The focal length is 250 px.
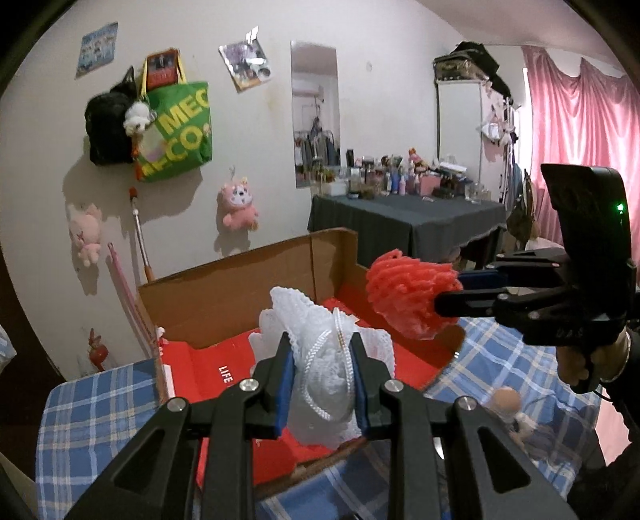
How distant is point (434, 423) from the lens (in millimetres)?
63

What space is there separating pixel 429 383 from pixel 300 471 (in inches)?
6.85

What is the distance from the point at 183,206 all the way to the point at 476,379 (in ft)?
3.914

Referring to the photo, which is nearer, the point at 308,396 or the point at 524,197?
the point at 308,396

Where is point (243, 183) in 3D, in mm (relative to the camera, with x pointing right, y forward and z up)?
(-361, 1048, 441)

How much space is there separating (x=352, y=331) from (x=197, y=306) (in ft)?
0.948

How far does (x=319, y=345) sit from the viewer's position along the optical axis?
107 mm

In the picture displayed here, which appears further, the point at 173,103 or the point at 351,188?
the point at 351,188

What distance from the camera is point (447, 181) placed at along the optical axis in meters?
1.381

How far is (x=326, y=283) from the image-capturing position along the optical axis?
458 mm

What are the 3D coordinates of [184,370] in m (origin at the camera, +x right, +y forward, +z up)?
(-0.187, 0.283, -0.127)

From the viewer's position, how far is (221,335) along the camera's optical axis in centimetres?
37.0

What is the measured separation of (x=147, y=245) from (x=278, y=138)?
2.681 feet

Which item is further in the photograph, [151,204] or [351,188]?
[351,188]

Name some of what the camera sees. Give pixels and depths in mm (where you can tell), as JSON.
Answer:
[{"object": "dark-clothed table", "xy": [404, 221], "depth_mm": 842}, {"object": "open cardboard box", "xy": [239, 284], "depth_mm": 359}, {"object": "blue plaid bed cover", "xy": [92, 412]}, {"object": "white mesh bath puff", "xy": [320, 321]}, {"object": "small doll", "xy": [508, 403], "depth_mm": 164}, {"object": "green tote bag", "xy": [180, 127], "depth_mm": 663}]

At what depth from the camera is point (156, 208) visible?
89.2cm

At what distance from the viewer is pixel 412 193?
136.3cm

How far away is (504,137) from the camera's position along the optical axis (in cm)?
122.3
